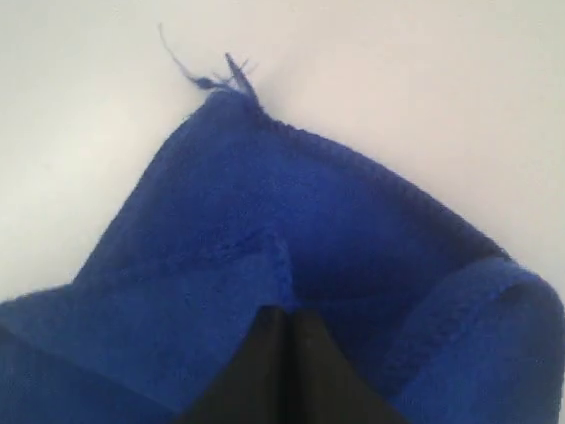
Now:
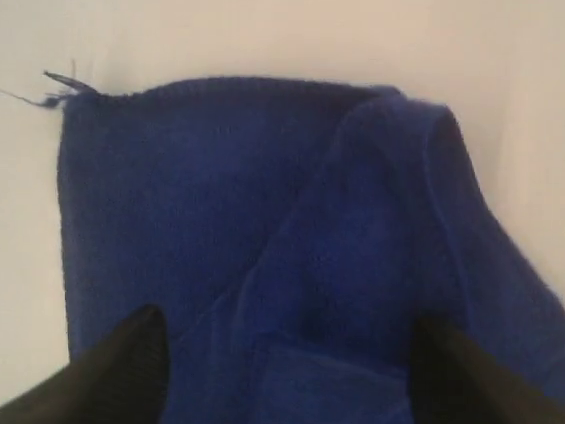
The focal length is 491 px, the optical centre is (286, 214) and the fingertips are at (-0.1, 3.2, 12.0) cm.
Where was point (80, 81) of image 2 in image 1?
[249, 83]
